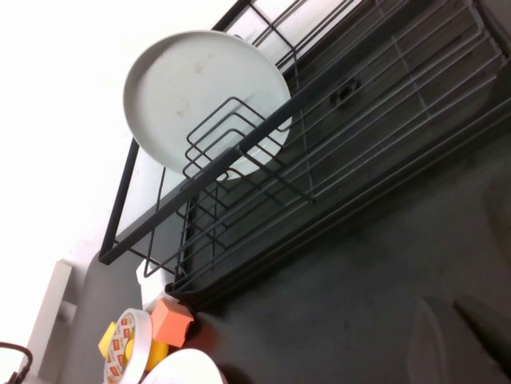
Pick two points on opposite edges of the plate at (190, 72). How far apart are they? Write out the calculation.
True span: about 17.5 cm
Edges: (137, 142), (252, 45)
Span in the image = sqrt((252 - 137)^2 + (142 - 45)^2) = 150 px
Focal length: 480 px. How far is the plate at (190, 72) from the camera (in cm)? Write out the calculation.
Depth = focal length * true span / span in the image = 480 * 17.5 / 150 = 56.0 cm
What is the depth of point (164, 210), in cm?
44.1
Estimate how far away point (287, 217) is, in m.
0.499
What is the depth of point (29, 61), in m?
0.665
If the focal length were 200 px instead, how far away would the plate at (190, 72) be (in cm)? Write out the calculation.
Depth = focal length * true span / span in the image = 200 * 17.5 / 150 = 23.3 cm
